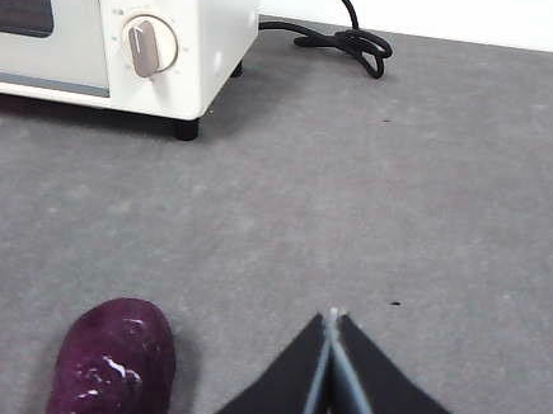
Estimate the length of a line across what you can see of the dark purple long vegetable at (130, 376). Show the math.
Real size ≈ 4.3 cm
Edge pixels: (56, 362), (172, 385)
Apparent size = sqrt((172 - 56)^2 + (385 - 362)^2) = 118 px
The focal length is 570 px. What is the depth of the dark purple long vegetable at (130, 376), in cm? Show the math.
Distance from the camera = focal length * real size / apparent size = 570 * 4.3 / 118 = 20.8 cm
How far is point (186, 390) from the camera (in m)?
0.25
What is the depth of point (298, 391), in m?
0.09
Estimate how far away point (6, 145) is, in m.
0.40
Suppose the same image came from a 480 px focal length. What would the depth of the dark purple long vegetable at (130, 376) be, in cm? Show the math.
Distance from the camera = focal length * real size / apparent size = 480 * 4.3 / 118 = 17.5 cm
